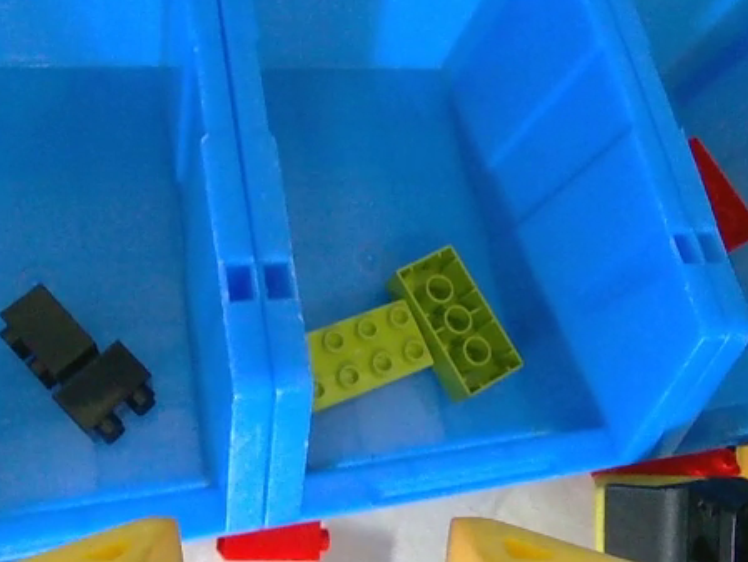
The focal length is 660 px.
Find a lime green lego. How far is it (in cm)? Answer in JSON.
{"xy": [472, 347], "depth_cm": 29.7}
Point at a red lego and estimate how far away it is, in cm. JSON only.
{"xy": [738, 225], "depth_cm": 33.1}
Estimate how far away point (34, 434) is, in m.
0.27
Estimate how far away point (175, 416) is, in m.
0.28
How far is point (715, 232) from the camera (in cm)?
21.9
